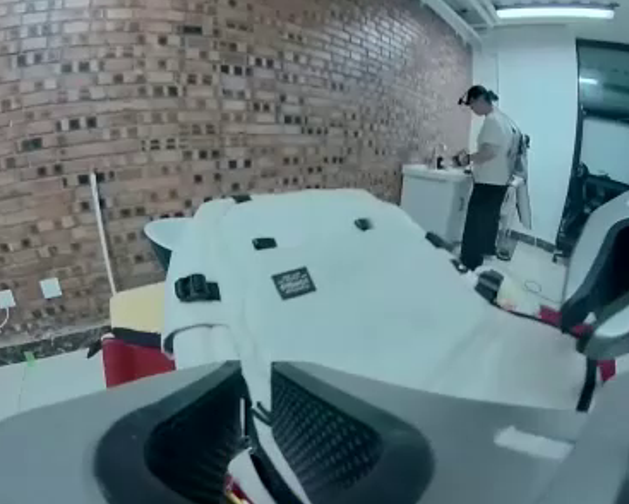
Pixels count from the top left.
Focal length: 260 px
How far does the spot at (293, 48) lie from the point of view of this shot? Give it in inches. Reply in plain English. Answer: The depth of the spot at (293, 48) is 49.0in.
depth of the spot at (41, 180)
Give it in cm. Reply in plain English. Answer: In this image, the depth of the spot at (41, 180) is roughly 66.9cm.
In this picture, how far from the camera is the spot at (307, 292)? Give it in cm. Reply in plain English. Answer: The spot at (307, 292) appears at a camera distance of 27.1cm.
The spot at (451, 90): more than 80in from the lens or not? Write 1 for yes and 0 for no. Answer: 1
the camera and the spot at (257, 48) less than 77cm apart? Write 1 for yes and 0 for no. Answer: 0
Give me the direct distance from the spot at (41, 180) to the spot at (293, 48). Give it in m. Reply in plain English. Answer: The Euclidean distance from the spot at (41, 180) to the spot at (293, 48) measures 1.468m.
